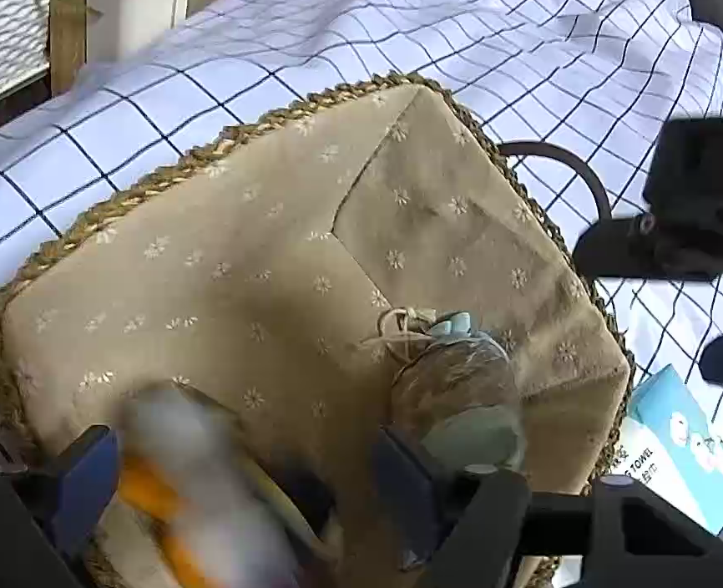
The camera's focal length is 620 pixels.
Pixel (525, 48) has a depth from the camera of 52 centimeters.
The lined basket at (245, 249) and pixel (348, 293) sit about 7 centimeters from each other.
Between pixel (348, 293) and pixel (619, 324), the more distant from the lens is pixel (619, 324).
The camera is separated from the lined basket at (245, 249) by 26 centimeters.
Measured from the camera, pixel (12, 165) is 26 centimeters away.
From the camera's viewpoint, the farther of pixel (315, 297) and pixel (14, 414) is pixel (315, 297).
